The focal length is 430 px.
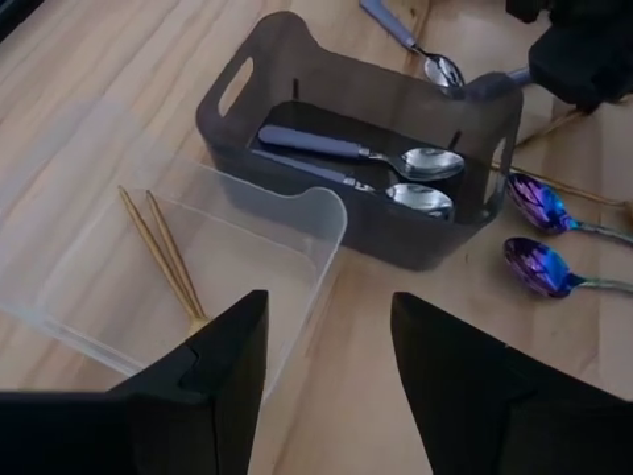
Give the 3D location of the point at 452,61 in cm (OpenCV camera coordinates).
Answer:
(13.4, -17.4, 42.7)

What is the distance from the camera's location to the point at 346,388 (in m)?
0.269

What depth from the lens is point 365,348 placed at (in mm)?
282

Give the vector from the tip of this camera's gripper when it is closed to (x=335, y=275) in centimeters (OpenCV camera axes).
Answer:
(0.8, 0.7, 19.7)

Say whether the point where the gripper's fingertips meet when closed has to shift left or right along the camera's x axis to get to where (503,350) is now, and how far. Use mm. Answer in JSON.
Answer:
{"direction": "right", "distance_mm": 27}

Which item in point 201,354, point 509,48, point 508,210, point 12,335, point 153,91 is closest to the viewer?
point 201,354

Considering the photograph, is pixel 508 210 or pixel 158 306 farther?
pixel 508 210

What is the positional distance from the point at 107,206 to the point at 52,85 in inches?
5.97

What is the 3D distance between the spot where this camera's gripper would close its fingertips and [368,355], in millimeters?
182

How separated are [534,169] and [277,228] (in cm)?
22.5

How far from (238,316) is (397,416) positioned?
0.210 m

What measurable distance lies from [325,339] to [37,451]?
256 mm

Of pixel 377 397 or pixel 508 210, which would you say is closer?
pixel 377 397

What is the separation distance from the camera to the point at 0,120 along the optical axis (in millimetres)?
353

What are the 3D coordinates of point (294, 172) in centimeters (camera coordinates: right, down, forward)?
(-1.3, -3.8, 25.0)

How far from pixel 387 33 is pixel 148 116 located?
253 millimetres

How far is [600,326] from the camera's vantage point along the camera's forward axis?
0.302m

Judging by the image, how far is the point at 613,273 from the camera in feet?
1.061

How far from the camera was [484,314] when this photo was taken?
0.300 metres

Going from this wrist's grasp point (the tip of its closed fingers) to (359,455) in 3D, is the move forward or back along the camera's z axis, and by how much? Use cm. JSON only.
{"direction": "forward", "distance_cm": 14.1}

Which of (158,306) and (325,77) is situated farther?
(325,77)

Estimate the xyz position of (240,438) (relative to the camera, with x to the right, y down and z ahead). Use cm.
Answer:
(-1.4, 3.6, 7.6)

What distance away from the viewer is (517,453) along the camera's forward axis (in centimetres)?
5.8

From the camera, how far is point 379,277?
1.010ft

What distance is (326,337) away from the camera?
0.931 ft

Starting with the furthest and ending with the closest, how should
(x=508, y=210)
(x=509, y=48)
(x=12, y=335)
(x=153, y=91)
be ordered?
(x=509, y=48) → (x=153, y=91) → (x=508, y=210) → (x=12, y=335)

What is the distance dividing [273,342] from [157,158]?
0.590ft
